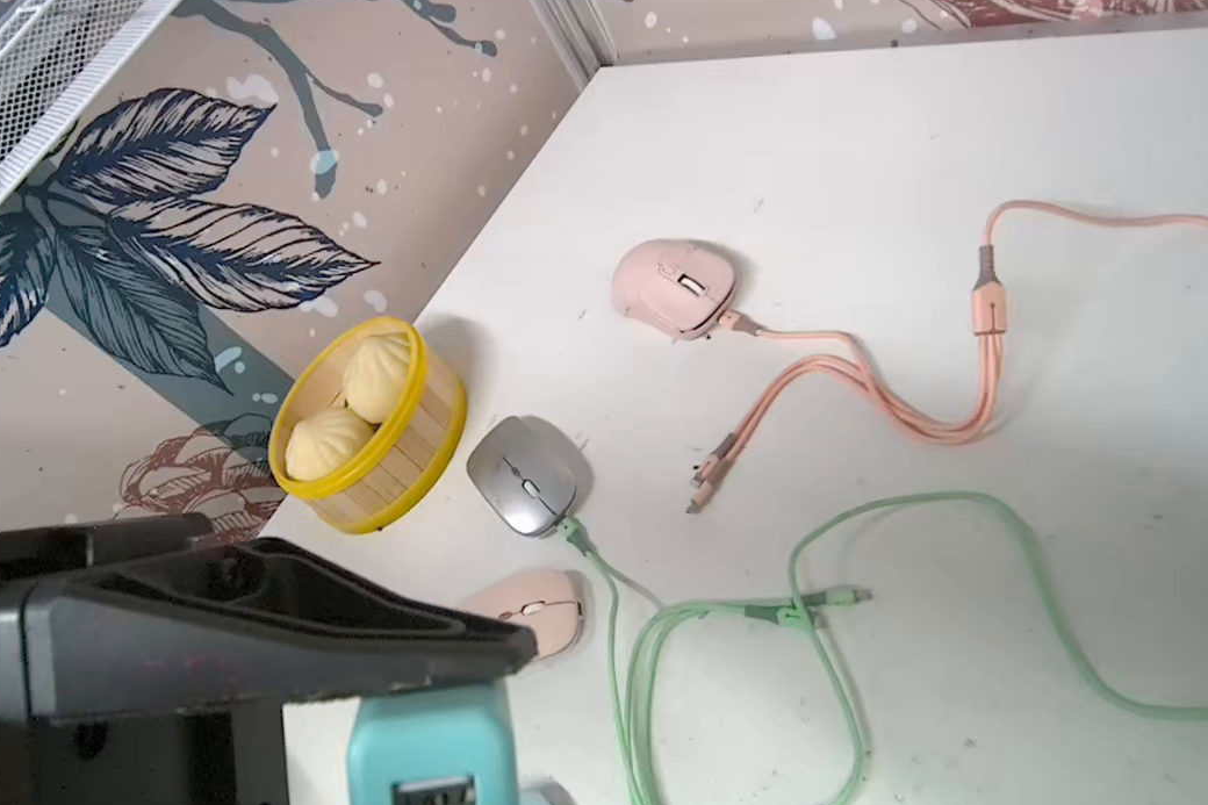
<question>How wide is the grey mouse seen at (523, 476), for grasping purposes? Measure in inches. Round it. Return JSON.</question>
<answer>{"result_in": 2}</answer>
<question>How far would I have to move to get from the green lead seen at (612, 575) to the grey mouse seen at (523, 476) in a straight line? Measure in inches. Round it. Return JSON.</question>
<answer>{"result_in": 4}</answer>
<question>Which one is more in the foreground, the dumpling basket seen at (414, 457) or the green lead seen at (612, 575)? Return JSON.</question>
<answer>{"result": "green lead"}</answer>
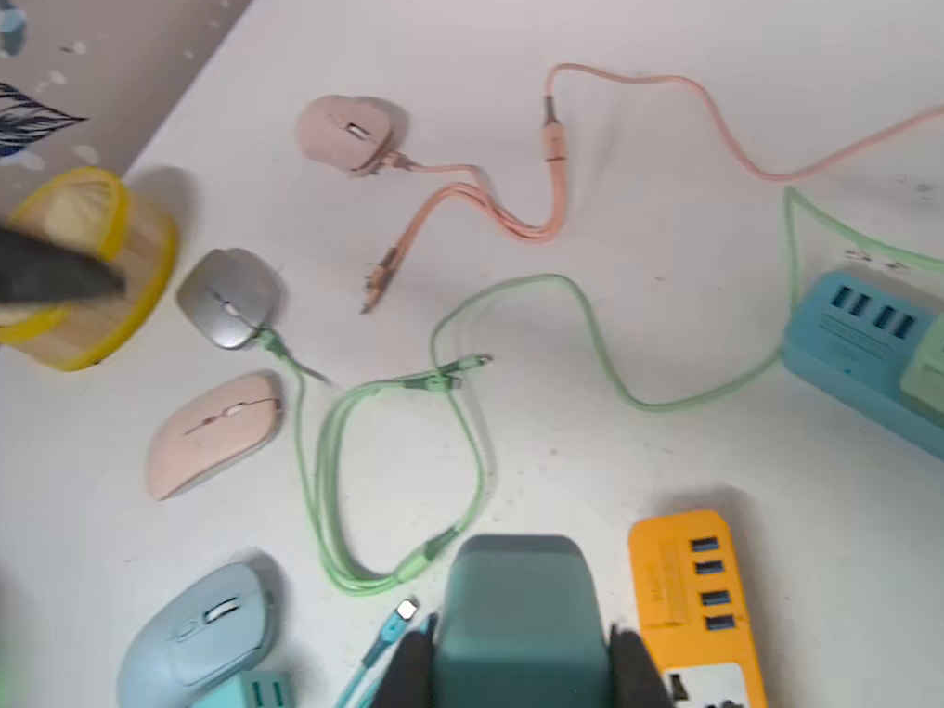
<question>How far would I have to move to get from the blue power strip seen at (934, 429) to the flat pink mouse seen at (213, 433) in a straight line? Measure in inches. Round it. Return JSON.</question>
<answer>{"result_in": 17}</answer>
<question>Which one is more in the foreground, the flat pink mouse seen at (213, 433) or the blue power strip seen at (934, 429)? Return JSON.</question>
<answer>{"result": "blue power strip"}</answer>
